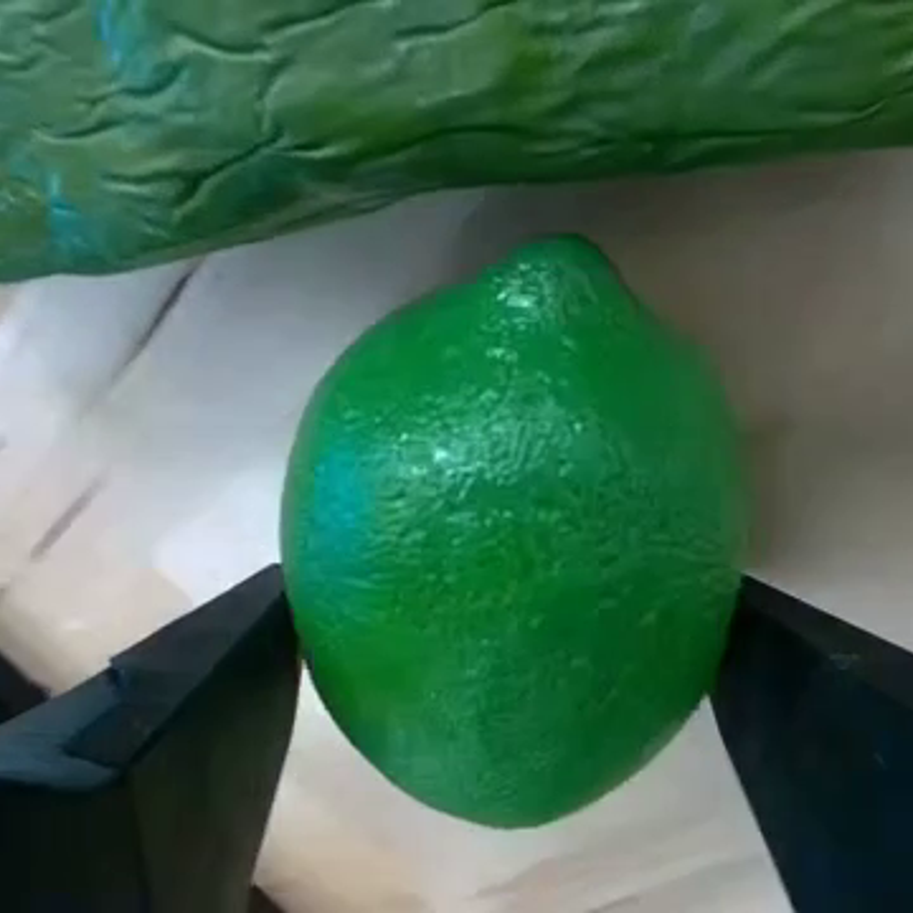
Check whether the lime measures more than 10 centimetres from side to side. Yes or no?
No

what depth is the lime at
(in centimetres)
7.7 centimetres

